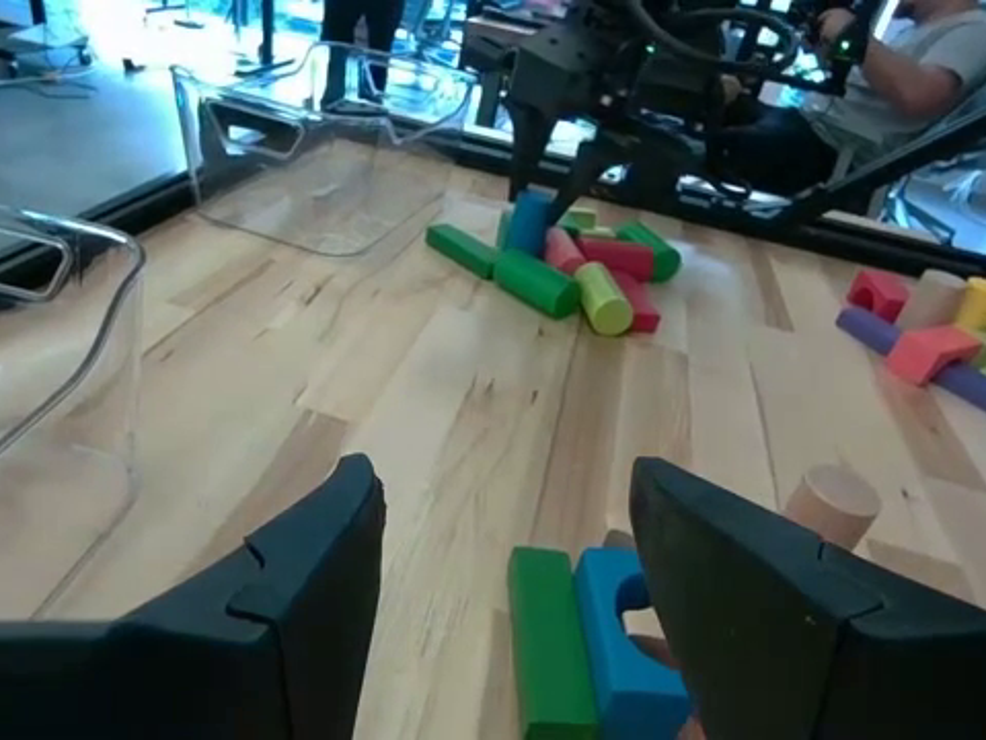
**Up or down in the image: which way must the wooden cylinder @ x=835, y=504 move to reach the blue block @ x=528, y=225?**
Up.

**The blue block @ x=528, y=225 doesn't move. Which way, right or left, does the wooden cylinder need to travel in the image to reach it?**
Left.

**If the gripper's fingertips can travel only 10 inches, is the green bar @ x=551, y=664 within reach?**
Yes.

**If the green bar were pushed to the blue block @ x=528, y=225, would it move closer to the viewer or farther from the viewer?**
Farther.

